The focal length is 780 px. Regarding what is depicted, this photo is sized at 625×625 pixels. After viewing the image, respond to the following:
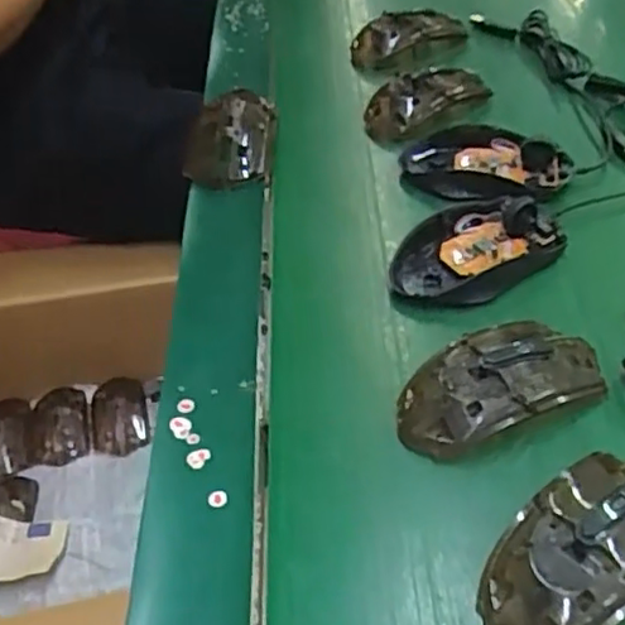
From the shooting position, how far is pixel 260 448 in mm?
383

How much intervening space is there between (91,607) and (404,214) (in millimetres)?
378

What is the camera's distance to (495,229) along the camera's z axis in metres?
0.477

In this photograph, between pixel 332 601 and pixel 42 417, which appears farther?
pixel 42 417

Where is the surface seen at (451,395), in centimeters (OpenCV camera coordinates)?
(6.5, 3.9, 36.1)

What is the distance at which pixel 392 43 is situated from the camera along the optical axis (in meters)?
0.647

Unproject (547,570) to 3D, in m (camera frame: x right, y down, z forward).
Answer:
(0.092, 0.101, 0.295)

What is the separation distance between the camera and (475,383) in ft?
1.201

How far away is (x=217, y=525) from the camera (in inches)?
13.76

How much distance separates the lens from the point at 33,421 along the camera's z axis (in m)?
0.909

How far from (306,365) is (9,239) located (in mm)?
730

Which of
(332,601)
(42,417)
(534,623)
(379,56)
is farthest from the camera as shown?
(42,417)

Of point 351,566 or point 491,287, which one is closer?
point 351,566

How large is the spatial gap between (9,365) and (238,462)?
2.054ft

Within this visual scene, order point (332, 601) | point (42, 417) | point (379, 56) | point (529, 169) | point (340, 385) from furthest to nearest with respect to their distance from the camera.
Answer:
point (42, 417) → point (379, 56) → point (529, 169) → point (340, 385) → point (332, 601)

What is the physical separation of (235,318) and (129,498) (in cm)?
43.7

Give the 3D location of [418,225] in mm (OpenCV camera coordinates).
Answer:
(66, -53, 478)

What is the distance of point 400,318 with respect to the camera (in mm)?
442

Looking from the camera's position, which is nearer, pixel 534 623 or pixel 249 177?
pixel 534 623

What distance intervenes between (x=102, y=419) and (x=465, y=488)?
2.050 ft

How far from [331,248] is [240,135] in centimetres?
10.5

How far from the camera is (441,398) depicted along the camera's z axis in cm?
36.6

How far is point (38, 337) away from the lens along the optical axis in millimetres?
898
